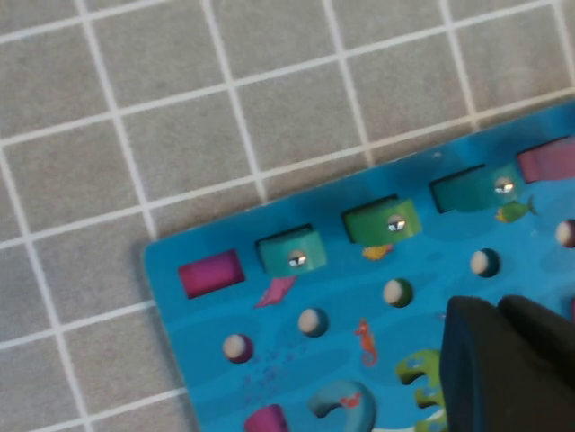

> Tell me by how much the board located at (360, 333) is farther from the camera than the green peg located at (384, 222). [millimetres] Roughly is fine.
The board located at (360, 333) sits 34 mm further back.
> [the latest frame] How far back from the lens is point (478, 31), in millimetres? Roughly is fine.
The depth is 236 mm.
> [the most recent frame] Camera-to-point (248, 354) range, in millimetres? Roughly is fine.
Point (248, 354) sits about 226 mm away.
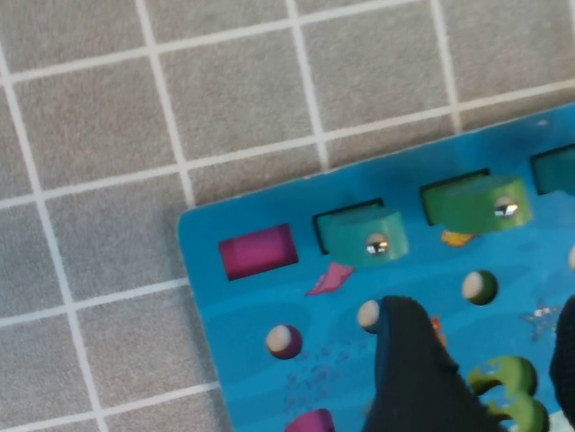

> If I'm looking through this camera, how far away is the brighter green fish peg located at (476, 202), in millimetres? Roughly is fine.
Its depth is about 156 mm.
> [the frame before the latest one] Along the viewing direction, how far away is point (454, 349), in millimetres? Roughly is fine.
Depth: 110 mm.
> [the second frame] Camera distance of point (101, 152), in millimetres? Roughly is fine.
186 mm from the camera.
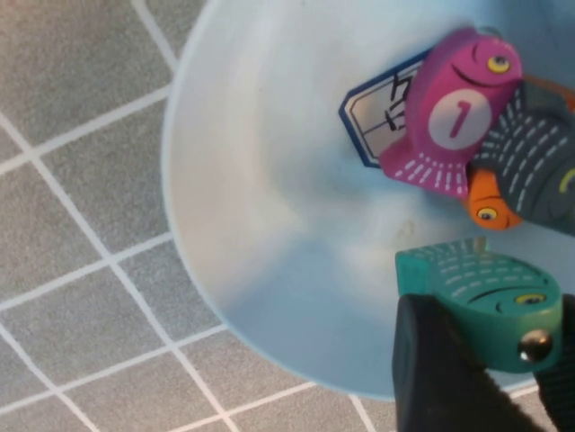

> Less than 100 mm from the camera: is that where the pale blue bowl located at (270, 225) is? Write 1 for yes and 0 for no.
0
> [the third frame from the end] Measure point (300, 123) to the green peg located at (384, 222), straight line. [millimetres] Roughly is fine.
My estimate is 62 mm.
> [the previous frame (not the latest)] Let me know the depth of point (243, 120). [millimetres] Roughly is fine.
I'd estimate 187 mm.
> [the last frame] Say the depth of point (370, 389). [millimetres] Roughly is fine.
Looks like 132 mm.
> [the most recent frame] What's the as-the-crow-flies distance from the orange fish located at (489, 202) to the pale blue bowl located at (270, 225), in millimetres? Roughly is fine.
About 56 mm apart.
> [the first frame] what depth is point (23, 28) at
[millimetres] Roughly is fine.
That's 224 mm.
